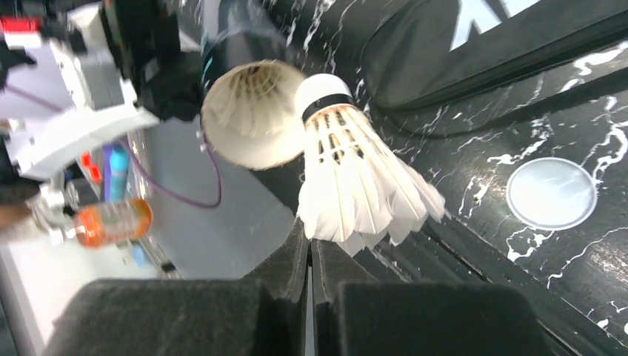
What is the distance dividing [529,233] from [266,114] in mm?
276

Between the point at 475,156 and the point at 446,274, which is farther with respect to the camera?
the point at 446,274

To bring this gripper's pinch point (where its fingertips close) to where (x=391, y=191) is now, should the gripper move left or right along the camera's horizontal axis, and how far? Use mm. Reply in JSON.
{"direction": "right", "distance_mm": 30}

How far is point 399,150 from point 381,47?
117mm

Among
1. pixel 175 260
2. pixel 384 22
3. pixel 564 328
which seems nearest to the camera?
pixel 564 328

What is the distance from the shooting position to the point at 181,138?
0.672 m

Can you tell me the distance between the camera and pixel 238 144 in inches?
7.21

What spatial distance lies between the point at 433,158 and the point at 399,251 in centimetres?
12.3

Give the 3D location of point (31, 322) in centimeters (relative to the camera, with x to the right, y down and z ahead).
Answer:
(-167.8, 83.4, 187.9)

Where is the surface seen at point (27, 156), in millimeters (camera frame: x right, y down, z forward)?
(-396, -34, 437)

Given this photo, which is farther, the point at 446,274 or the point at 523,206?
the point at 446,274

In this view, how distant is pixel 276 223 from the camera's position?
0.525 metres

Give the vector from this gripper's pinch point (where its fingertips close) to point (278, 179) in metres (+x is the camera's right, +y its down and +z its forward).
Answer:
(-0.056, -0.022, 0.356)

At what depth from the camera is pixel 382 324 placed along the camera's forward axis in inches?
1.21

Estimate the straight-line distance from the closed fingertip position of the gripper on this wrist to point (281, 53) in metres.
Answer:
0.099

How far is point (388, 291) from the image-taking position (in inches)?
1.30

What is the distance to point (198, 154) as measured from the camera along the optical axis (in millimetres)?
640

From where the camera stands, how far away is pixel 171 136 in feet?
2.291

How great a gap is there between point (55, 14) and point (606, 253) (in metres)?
0.507

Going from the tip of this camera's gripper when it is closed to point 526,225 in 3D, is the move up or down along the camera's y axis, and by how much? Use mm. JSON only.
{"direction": "down", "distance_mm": 23}

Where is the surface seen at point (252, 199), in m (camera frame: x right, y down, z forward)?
(-0.106, 0.032, 0.555)

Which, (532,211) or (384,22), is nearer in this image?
(532,211)

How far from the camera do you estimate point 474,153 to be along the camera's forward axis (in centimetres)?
32.3

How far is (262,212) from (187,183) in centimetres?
23.6

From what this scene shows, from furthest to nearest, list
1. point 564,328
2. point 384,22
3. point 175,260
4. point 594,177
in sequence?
1. point 175,260
2. point 384,22
3. point 564,328
4. point 594,177

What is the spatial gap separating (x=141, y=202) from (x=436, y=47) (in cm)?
76.8

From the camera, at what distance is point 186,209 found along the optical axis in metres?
0.706
